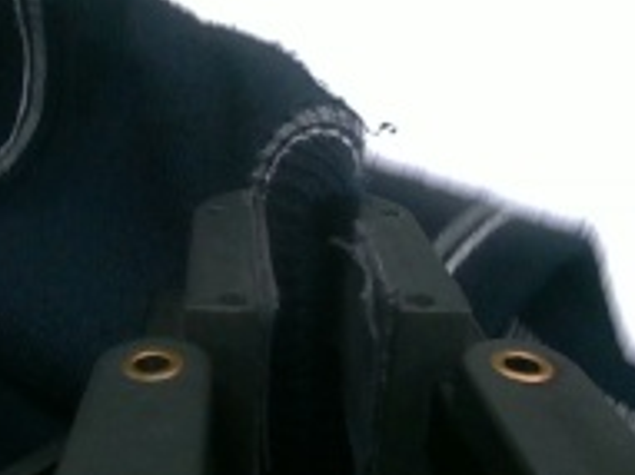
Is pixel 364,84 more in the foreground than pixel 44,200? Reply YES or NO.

NO

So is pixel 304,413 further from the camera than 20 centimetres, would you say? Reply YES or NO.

NO

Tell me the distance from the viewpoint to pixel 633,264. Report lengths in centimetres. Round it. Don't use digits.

twenty-three centimetres

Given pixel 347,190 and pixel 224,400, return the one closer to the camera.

pixel 224,400

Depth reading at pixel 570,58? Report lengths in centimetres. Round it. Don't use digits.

thirty-three centimetres

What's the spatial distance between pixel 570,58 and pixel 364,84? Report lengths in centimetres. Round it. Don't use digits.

ten centimetres

